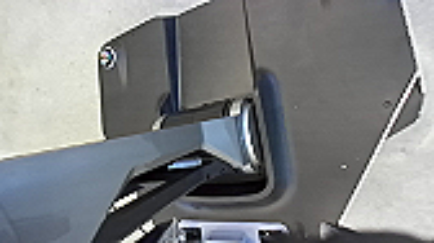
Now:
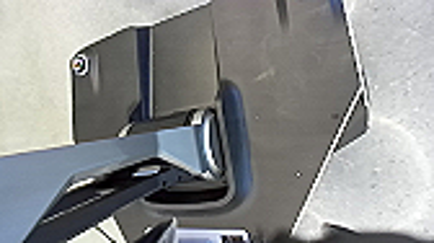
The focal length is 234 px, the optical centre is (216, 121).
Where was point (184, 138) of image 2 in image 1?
[225, 129]
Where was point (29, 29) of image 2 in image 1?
[54, 26]
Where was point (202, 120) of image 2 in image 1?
[241, 110]
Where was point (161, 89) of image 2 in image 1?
[190, 80]
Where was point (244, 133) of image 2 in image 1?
[283, 123]
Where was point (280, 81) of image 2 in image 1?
[322, 67]
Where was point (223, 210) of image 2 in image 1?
[261, 203]
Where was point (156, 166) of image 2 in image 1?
[197, 158]
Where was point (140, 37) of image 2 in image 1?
[168, 27]
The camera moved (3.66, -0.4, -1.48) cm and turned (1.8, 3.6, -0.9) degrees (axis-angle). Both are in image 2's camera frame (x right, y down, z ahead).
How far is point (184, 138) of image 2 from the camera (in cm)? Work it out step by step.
Match in image 1: (225, 129)
Lens distortion: small
Corrected for the turn = (225, 129) rotated by (-1.8, -3.6, 0.9) degrees = (210, 136)
Parallax in x = 210 − 184 = 26 px
Pixels from centre = 210 − 216 = -6 px
Depth = (focal length × move right − pixels from centre × move ahead) ÷ parallax = (234 × 3.66 − (-6) × (-1.48)) ÷ 26 = (856.44 − 8.88) ÷ 26 = 847.56 ÷ 26 = 32.6 cm
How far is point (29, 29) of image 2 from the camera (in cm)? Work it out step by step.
Match in image 1: (54, 26)
Lens distortion: small
Corrected for the turn = (54, 26) rotated by (-1.8, -3.6, 0.9) degrees = (35, 28)
Parallax in x = 35 − 29 = 6 px, too small to triangulate
Estimated depth ≈ 106.4 cm
